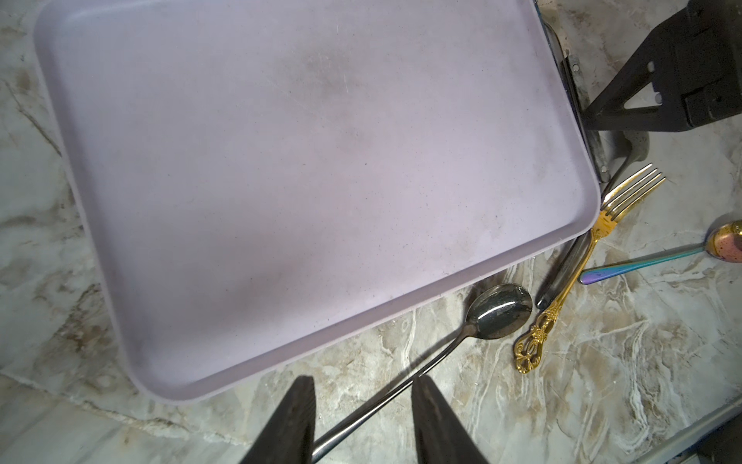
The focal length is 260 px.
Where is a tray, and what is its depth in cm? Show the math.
Pixel: (320, 158)
Edges: (81, 213), (556, 68)
Size in pixels = √((556 - 81)² + (213 - 68)²) = 497 px
Physical size ≈ 39.1 cm
Depth = focal length × physical size / size in pixels = 260 × 39.1 / 497 = 20.5 cm
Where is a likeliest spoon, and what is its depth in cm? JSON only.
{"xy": [498, 313], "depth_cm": 19.7}
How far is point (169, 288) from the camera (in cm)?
17.2
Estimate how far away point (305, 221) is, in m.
0.191
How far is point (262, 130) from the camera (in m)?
0.190
